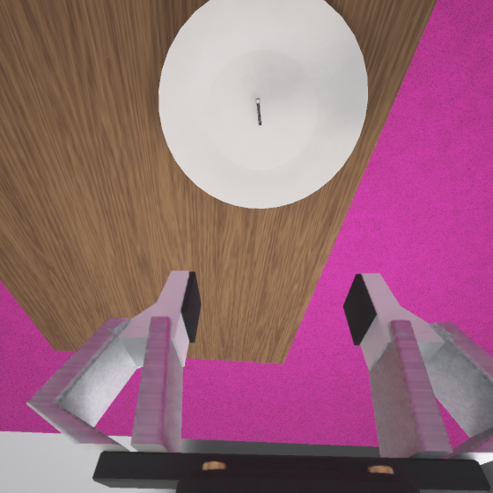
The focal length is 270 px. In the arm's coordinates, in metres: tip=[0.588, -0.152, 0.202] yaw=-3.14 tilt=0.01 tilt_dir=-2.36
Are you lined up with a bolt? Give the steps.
Bolt: at (258, 110)
Where the gripper would land: (259, 109)
Gap right in the image ~ -0.001 m
Gap up in the image ~ -0.001 m
Image right, in the arm's axes = (cos(yaw), sin(yaw)) = (cos(-3.14), sin(-3.14)) = (-1.000, -0.002)
Image up, in the arm's axes = (-sin(yaw), cos(yaw)) = (0.002, -1.000)
Move = gap right * image right + gap up * image up = -0.001 * (-1.000, -0.002) + (-0.001) * (0.002, -1.000) = (0.001, 0.001) m
Target = tip + move = (0.588, -0.152) + (0.001, 0.001) = (0.589, -0.151) m
Length of the move = sqrt(0.001**2 + 0.001**2) = 0.001 m
Lined up (within 0.02 m)? 0.001 < 0.02, so yes
